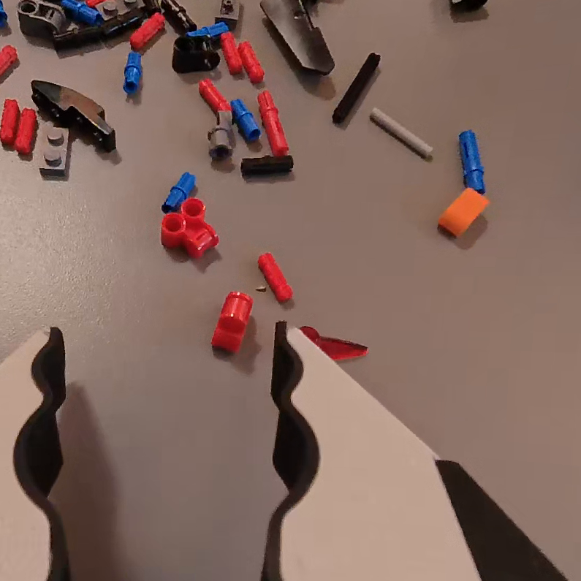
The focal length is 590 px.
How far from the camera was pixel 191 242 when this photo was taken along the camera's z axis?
17.4 cm

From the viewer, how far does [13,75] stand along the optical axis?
0.20 m

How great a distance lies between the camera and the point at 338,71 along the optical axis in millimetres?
228

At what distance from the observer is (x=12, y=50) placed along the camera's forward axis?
0.644ft

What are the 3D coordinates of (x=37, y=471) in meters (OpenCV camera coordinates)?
(-0.044, 0.031, 0.090)

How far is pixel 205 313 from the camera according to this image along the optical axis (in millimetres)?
172

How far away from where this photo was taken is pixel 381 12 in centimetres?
24.6

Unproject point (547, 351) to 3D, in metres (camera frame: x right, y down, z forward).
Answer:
(0.071, 0.021, 0.192)

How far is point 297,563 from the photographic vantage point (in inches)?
2.83

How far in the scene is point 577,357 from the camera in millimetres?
194

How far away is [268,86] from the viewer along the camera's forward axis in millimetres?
218
